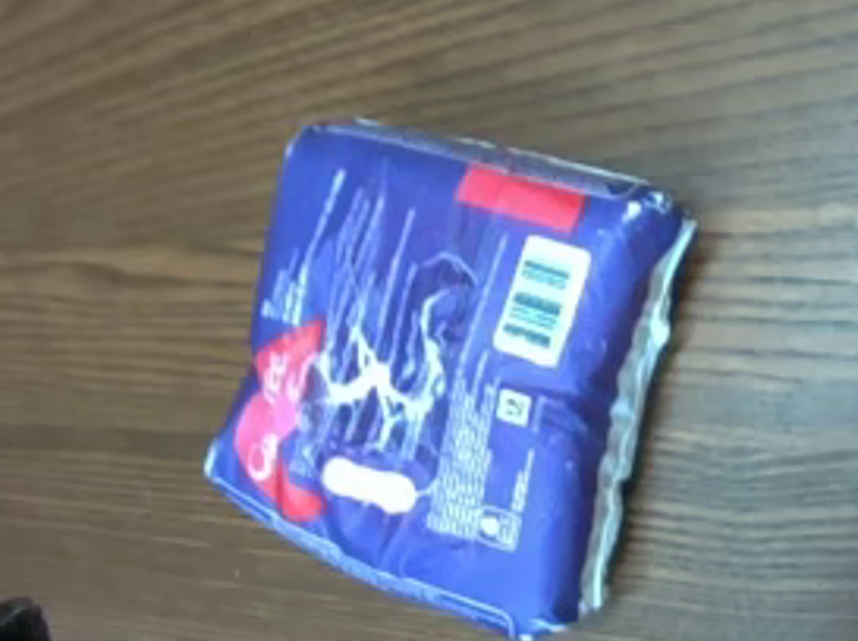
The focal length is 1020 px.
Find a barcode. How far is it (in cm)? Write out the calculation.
Pixel: (542, 300)
Edges: (524, 356), (562, 243)
Size in the image = sqrt((562 - 524)**2 + (356 - 243)**2) = 119 px
Actual size ~ 3.3 cm
Depth = focal length * actual size / size in the image = 1020 * 3.3 / 119 = 28.3 cm
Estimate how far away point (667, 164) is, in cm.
33.1
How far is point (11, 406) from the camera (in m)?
0.432
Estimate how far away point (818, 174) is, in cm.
31.2
